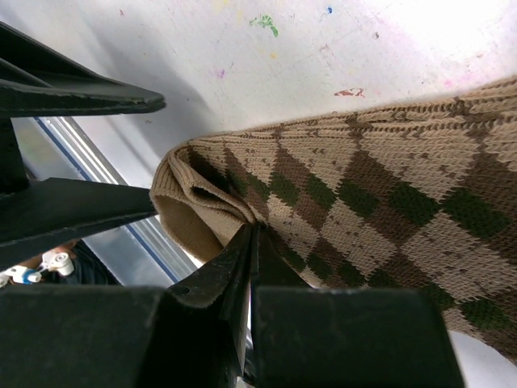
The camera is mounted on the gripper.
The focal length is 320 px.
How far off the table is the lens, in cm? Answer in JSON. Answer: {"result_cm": 7.8}
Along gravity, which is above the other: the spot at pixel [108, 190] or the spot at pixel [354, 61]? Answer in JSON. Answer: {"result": "spot at pixel [108, 190]"}
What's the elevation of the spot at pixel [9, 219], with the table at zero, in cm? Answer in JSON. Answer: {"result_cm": 7.8}
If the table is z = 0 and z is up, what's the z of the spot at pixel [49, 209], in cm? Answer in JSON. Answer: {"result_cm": 6.5}
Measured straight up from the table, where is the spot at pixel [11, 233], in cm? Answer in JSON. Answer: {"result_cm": 8.0}
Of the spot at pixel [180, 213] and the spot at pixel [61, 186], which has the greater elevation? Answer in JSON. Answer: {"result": "spot at pixel [61, 186]"}
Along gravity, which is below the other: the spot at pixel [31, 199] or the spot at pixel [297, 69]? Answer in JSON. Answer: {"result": "spot at pixel [297, 69]"}
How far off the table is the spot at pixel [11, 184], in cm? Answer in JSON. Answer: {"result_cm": 6.8}
